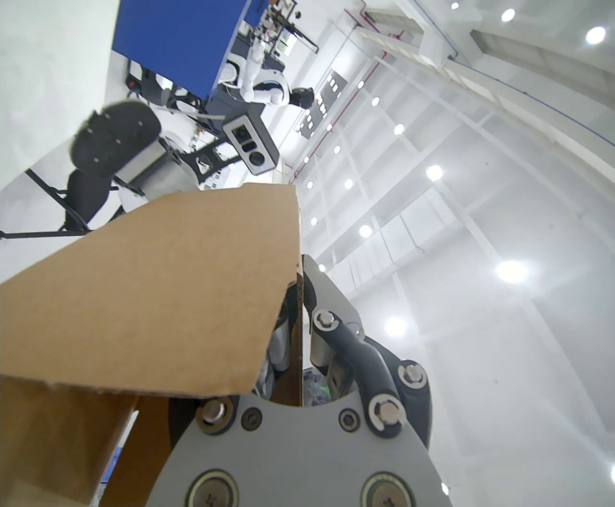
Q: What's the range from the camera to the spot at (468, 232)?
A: 153.3 in
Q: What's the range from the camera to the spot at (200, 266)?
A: 3.2 in
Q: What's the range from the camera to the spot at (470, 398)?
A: 120.0 in
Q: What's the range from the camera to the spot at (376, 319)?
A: 183.9 in
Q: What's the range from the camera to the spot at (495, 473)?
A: 98.4 in
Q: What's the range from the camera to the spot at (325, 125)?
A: 336.1 in
